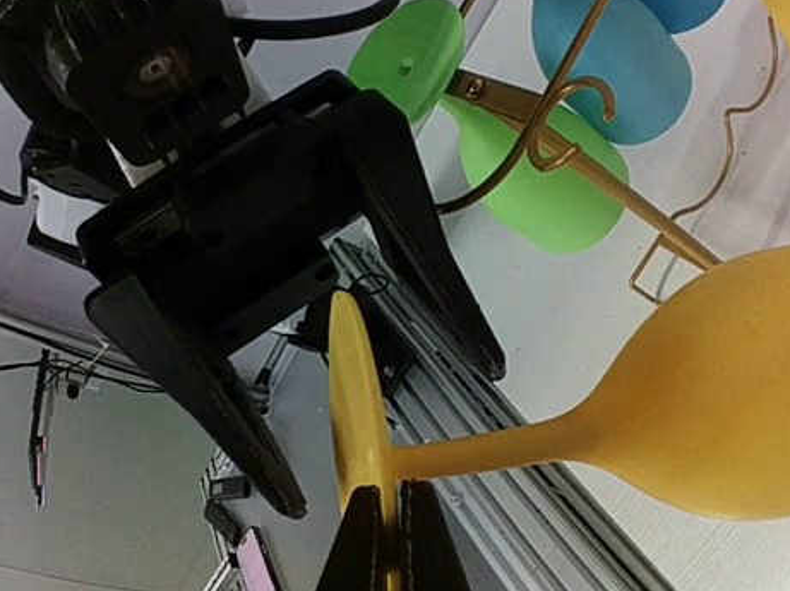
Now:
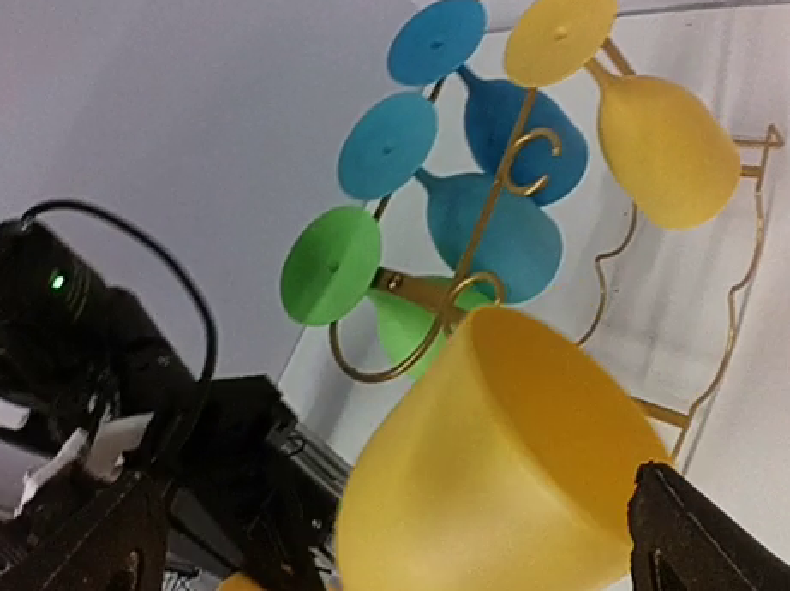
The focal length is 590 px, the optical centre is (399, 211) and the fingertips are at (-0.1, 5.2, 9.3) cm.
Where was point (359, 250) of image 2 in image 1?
[436, 48]
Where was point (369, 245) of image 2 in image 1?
[449, 42]
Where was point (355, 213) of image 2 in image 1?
[437, 4]
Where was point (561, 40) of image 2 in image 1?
out of view
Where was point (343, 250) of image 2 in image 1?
[418, 49]
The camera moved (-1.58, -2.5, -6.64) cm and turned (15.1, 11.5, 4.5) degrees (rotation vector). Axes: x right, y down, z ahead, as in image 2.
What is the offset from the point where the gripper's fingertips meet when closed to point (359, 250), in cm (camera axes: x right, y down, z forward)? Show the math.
Same point in image 1: (436, 48)
Lens distortion: small
Without the rotation = (436, 48) rotated by (-15.1, -11.5, -4.5) degrees = (311, 209)
Parallax in x = 311 - 359 = -48 px
Pixels from centre = 311 - 399 = -88 px
Depth = (focal length × move right - pixels from centre × move ahead) / parallax = (590 × (-1.58) - (-88) × (-6.64)) / (-48) = (-932.2 - 584.32) / (-48) = -1516.52 / (-48) = 31.6 cm
Right of the camera = (x - centre x) × depth / focal length = (359 - 399) × 31.6 / 590 = -2.1 cm
Down from the camera = (y - centre y) × depth / focal length = (250 - 211) × 31.6 / 590 = 2.1 cm
Offset = (right, down, depth) - fingertips = (-2.1, 2.1, 31.6) - (-0.1, 5.2, 9.3) = (-2.0, -3.1, 22.3) cm
If I closed now, would that point be between the fingertips? no
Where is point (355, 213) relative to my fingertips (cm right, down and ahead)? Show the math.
Same point in image 1: (437, 4)
Lens distortion: small
Without the rotation = (437, 4) rotated by (-15.1, -11.5, -4.5) degrees = (309, 169)
Parallax in x = 309 - 355 = -46 px
Pixels from centre = 309 - 399 = -90 px
Depth = (focal length × move right - pixels from centre × move ahead) / parallax = (590 × (-1.58) - (-90) × (-6.64)) / (-46) = (-932.2 - 597.6) / (-46) = -1529.8 / (-46) = 33.3 cm
Right of the camera = (x - centre x) × depth / focal length = (355 - 399) × 33.3 / 590 = -2.5 cm
Down from the camera = (y - centre y) × depth / focal length = (213 - 211) × 33.3 / 590 = 0.1 cm
Offset = (right, down, depth) - fingertips = (-2.5, 0.1, 33.3) - (-0.1, 5.2, 9.3) = (-2.4, -5.1, 24.0) cm
If I closed now, would that point be between the fingertips? no
